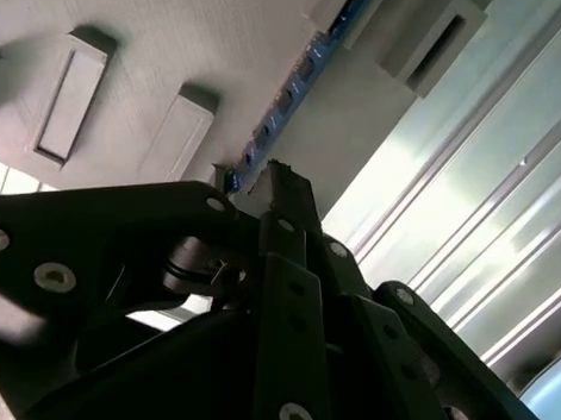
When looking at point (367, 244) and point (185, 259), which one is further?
point (367, 244)

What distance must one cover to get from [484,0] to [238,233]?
0.142 metres

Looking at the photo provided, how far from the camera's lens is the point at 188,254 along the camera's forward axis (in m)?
0.112

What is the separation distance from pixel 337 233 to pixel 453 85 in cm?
8.8

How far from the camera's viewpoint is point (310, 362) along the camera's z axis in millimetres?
79

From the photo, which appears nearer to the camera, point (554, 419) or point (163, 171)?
point (163, 171)

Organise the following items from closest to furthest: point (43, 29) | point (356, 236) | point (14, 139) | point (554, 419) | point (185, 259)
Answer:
point (185, 259), point (43, 29), point (14, 139), point (356, 236), point (554, 419)

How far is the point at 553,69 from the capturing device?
0.213 metres

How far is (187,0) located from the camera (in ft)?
0.598

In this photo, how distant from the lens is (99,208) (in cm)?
9.5

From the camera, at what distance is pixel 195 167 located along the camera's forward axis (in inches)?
8.52

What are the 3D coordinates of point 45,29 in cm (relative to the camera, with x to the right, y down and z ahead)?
(-9.3, -7.2, 18.3)

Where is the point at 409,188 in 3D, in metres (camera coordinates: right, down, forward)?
(0.063, -0.010, 0.237)

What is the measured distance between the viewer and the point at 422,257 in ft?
0.851

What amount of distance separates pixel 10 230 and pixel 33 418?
35 mm

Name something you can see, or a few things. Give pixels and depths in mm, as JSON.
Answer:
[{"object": "ram", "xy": [303, 74], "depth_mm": 185}]

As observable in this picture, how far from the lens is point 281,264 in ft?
0.334
